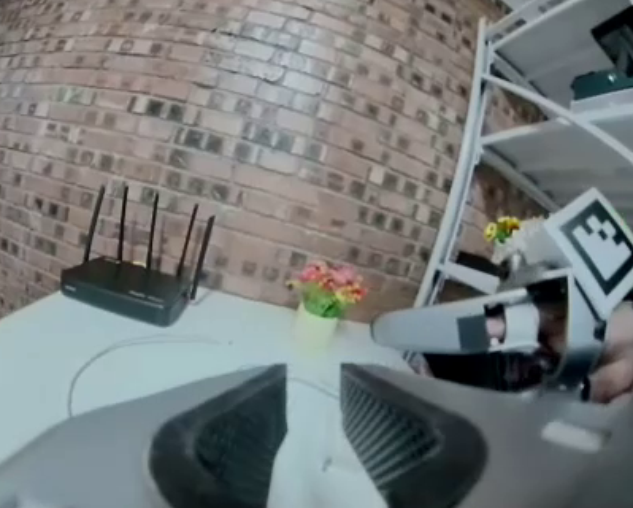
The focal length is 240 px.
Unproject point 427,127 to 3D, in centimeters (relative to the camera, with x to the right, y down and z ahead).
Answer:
(35.6, -39.6, 67.2)

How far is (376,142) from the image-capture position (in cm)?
65.0

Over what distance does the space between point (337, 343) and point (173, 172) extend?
24.16 inches

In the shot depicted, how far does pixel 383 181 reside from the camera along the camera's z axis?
0.68m

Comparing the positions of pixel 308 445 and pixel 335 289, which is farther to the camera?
pixel 335 289

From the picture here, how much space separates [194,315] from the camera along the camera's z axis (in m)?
0.47

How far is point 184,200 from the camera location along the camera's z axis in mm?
575

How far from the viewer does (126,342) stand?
30.8cm

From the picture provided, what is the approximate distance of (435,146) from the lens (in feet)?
2.26

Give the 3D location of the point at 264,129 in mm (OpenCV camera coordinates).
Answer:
(-137, -334, 584)

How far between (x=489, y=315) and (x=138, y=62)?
35.73 inches

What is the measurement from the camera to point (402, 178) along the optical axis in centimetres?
68.5

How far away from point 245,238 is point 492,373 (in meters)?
0.59

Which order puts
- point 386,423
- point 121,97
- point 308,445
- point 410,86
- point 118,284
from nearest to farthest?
point 386,423 → point 308,445 → point 118,284 → point 121,97 → point 410,86

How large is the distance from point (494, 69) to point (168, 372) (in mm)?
1319

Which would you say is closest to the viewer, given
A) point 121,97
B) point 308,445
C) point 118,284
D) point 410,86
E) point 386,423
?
point 386,423

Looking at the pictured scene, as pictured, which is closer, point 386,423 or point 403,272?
point 386,423

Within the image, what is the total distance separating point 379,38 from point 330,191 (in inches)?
20.79

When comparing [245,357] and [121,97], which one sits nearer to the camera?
[245,357]

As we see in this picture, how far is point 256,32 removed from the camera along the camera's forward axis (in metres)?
0.52

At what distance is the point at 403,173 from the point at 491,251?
0.48 m

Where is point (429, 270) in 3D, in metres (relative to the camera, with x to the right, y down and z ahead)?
(0.348, 0.052, 0.707)

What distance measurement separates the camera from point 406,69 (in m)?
0.62
